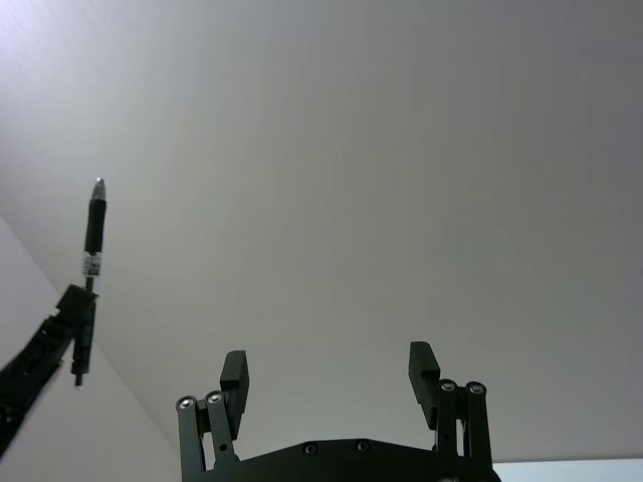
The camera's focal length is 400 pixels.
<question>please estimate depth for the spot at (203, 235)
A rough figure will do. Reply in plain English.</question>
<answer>From the viewpoint of this photo, the spot at (203, 235) is 50 centimetres away.</answer>
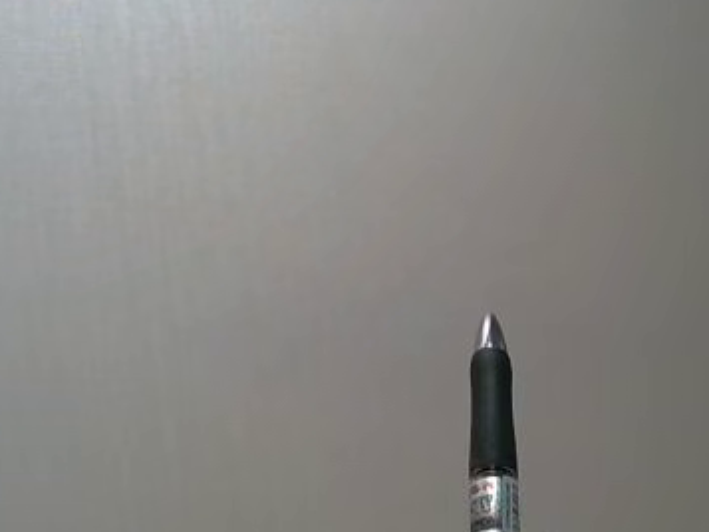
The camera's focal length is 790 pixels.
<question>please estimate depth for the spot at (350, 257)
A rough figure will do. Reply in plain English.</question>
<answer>From the viewpoint of this photo, the spot at (350, 257) is 40 centimetres away.</answer>
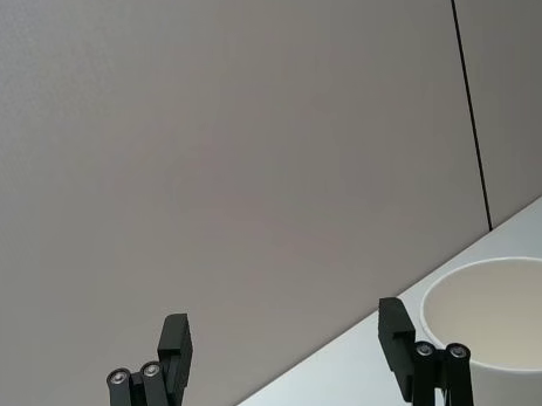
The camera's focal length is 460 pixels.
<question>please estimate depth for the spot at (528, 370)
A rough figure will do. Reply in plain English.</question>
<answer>From the viewpoint of this photo, the spot at (528, 370) is 19 centimetres away.</answer>
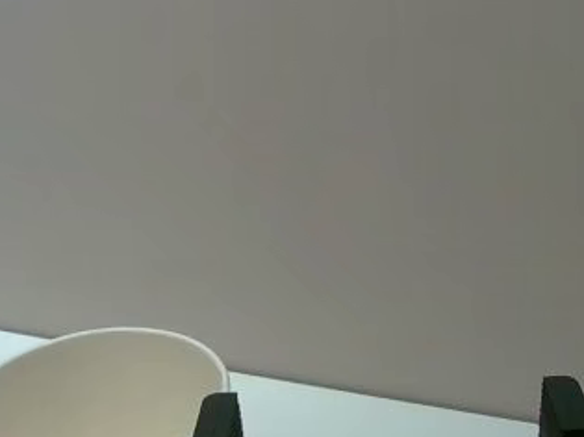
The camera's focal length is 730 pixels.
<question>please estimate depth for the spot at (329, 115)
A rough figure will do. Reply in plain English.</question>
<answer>From the viewpoint of this photo, the spot at (329, 115) is 38 centimetres away.</answer>
